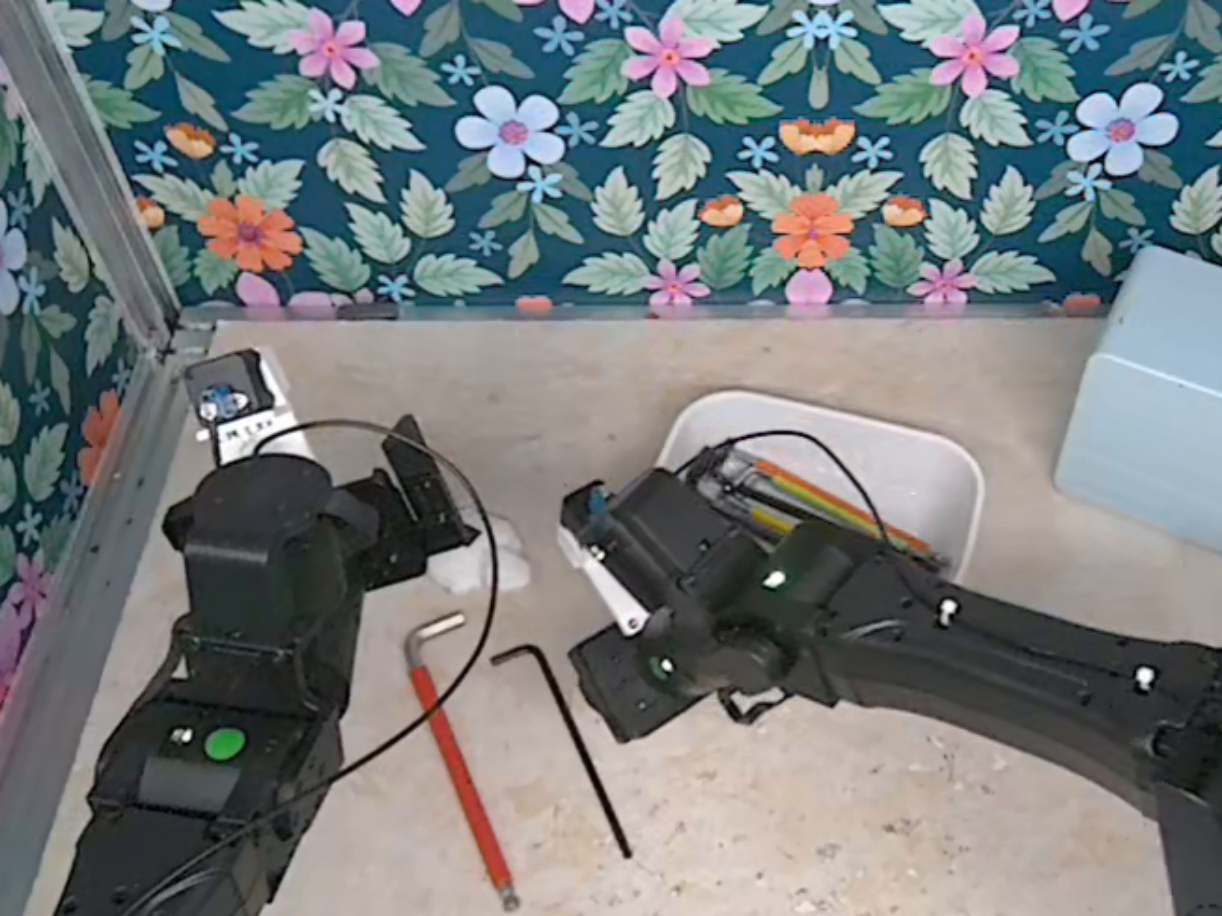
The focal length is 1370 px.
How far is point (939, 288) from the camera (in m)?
1.245
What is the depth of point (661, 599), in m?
0.728
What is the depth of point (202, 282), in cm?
124.3
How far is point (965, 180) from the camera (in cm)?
115.7
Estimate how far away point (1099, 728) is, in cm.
55.4
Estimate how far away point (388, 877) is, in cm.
91.1
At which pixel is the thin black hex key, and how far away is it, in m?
(573, 732), 0.968 m
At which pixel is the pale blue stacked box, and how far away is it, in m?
(1215, 405), 0.949 m
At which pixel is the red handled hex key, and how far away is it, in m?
(420, 678), 0.994 m
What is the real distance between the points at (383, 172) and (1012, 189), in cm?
53.4
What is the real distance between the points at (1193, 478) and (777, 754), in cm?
35.2
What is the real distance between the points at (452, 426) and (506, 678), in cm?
25.3
